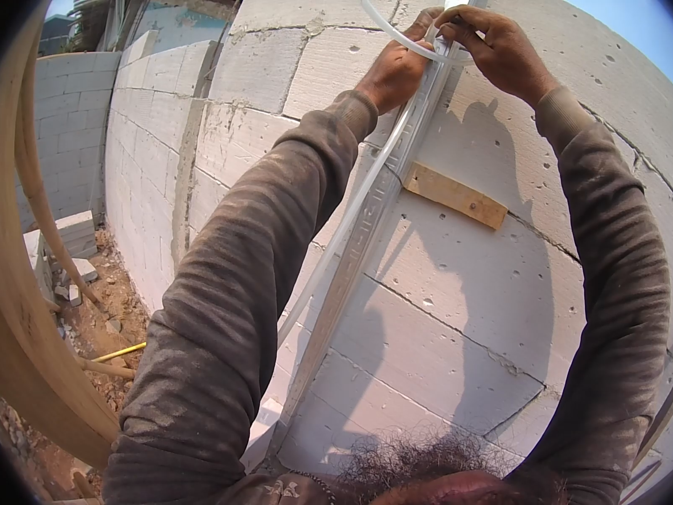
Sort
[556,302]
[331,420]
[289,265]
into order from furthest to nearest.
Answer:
[331,420], [556,302], [289,265]

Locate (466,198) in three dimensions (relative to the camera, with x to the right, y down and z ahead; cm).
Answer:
(17.2, -7.3, 30.8)

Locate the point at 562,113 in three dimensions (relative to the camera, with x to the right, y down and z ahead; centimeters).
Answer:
(20.8, -13.1, 14.4)

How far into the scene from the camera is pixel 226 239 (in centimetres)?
20.0

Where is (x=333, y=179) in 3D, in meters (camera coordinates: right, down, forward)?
(-0.004, -0.074, 0.257)

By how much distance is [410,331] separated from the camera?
1.400 ft

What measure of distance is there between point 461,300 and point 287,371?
20.28 inches

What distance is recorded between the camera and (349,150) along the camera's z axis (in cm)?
25.0

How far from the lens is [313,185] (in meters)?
0.240

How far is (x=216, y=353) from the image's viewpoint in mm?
169

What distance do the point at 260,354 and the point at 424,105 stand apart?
1.084 feet

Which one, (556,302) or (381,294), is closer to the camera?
(556,302)

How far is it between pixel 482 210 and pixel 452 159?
0.276 ft

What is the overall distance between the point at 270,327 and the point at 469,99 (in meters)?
0.375

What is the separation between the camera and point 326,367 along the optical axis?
22.45 inches

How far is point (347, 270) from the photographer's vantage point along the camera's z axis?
395 mm

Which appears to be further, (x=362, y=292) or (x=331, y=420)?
(x=331, y=420)

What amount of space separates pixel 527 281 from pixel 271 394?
2.620 ft

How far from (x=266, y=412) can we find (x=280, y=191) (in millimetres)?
774

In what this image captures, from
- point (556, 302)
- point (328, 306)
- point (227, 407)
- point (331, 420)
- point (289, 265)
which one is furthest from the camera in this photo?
point (331, 420)

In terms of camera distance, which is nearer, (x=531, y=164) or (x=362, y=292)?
(x=531, y=164)

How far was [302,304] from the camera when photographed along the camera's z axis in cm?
23.6

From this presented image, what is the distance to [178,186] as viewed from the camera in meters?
0.751
